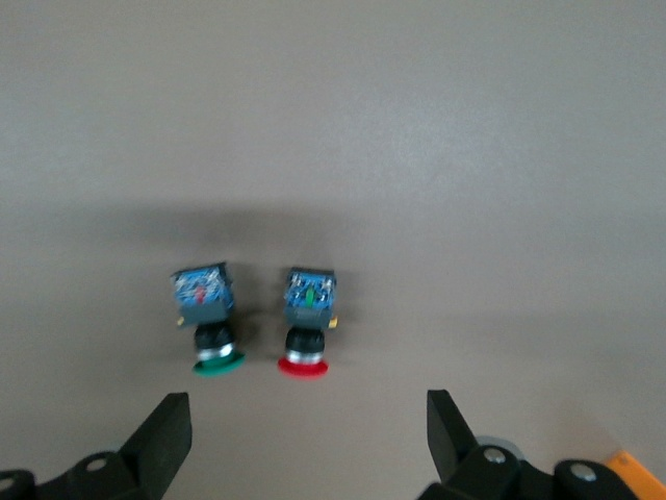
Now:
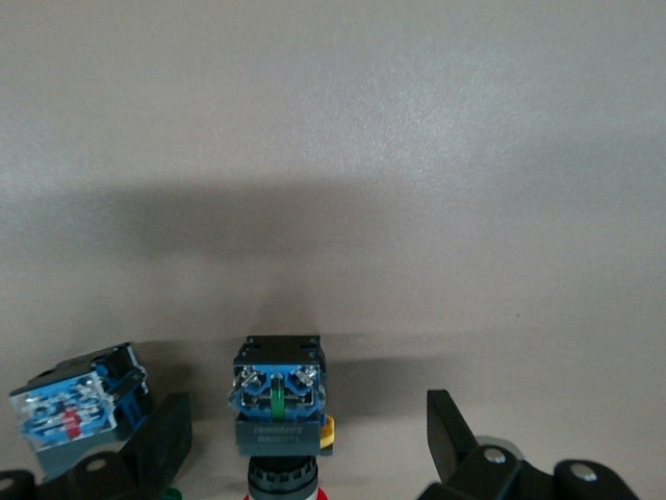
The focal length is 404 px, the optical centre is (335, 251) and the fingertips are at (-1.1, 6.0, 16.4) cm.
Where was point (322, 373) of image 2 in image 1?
[334, 285]
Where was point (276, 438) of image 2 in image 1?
[306, 317]
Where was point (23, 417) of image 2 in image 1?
[175, 289]
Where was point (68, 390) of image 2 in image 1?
[200, 277]
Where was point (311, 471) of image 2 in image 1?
[321, 342]
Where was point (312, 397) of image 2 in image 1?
[328, 297]
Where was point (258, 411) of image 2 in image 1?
[298, 302]
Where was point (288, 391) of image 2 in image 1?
[316, 292]
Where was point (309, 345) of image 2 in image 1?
[329, 273]
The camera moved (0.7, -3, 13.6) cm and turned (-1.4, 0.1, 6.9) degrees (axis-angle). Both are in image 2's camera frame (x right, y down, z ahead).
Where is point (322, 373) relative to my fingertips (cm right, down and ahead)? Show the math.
Same point in image 1: (334, 285)
Lens distortion: small
With the camera's turn undone = (334, 285) rotated by (1.4, -0.1, -6.9) degrees = (337, 275)
Parallax in y = 275 − 373 = -98 px
Pixels from centre = 275 − 251 = 24 px
Depth = (focal length × move down − pixels from centre × move ahead) / parallax = (404 × (-3) − 24 × 13.6) / (-98) = (-1212 − 326.4) / (-98) = -1538.4 / (-98) = 15.7 cm
Right of the camera = (x − centre x) × depth / focal length = (322 − 335) × 15.7 / 404 = -0.5 cm
Down from the camera = (y − centre y) × depth / focal length = (373 − 251) × 15.7 / 404 = 4.7 cm
From the fingertips = (right, down, depth) − fingertips = (-0.5, 4.7, 15.7) − (-1.1, 6.0, 16.4) = (0.6, -1.3, -0.7) cm
Would closing now pinch that exact spot? maybe
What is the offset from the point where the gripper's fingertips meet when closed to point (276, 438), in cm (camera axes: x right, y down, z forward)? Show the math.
Same point in image 1: (306, 317)
Lens distortion: small
With the camera's turn undone = (306, 317) rotated by (1.4, -0.1, -6.9) degrees = (313, 310)
Parallax in y = 310 − 438 = -128 px
Pixels from centre = 310 − 251 = 59 px
Depth = (focal length × move down − pixels from centre × move ahead) / parallax = (404 × (-3) − 59 × 13.6) / (-128) = (-1212 − 802.4) / (-128) = -2014.4 / (-128) = 15.7 cm
Right of the camera = (x − centre x) × depth / focal length = (276 − 335) × 15.7 / 404 = -2.3 cm
Down from the camera = (y − centre y) × depth / focal length = (438 − 251) × 15.7 / 404 = 7.3 cm
From the fingertips = (right, down, depth) − fingertips = (-2.3, 7.3, 15.7) − (-1.1, 6.0, 16.4) = (-1.2, 1.3, -0.7) cm
Would closing now pinch that exact spot? maybe
